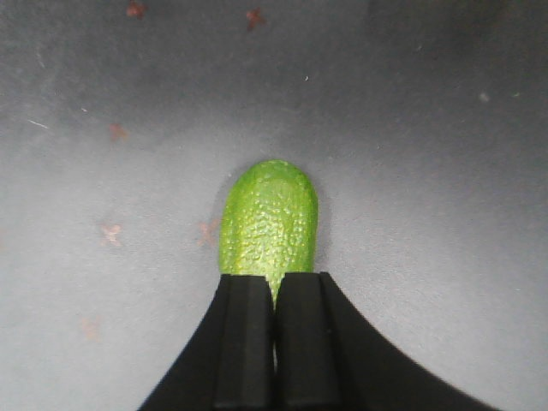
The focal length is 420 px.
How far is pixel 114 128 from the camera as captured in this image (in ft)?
0.775

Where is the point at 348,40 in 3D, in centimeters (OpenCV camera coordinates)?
(4.3, -8.8, 24.6)

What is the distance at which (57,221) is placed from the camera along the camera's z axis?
0.228 metres

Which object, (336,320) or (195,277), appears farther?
(195,277)

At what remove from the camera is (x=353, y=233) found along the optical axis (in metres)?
0.230

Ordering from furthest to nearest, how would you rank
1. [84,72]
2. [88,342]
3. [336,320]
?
[84,72]
[88,342]
[336,320]

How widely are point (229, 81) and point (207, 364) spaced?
0.190m

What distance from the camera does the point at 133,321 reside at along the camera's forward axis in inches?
8.71

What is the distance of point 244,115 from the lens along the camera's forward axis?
0.239 meters

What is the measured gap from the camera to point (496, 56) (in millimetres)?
246

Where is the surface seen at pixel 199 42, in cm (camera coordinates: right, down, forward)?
(-4.3, -8.7, 24.4)

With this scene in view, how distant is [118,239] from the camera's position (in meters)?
0.227

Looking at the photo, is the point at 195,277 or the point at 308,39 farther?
the point at 308,39

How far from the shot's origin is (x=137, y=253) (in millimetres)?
226

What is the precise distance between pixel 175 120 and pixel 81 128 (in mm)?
52

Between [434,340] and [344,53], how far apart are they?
0.546 ft

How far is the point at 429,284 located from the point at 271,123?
0.123 m

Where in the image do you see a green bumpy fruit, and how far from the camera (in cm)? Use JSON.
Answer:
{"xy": [270, 219], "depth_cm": 18.7}
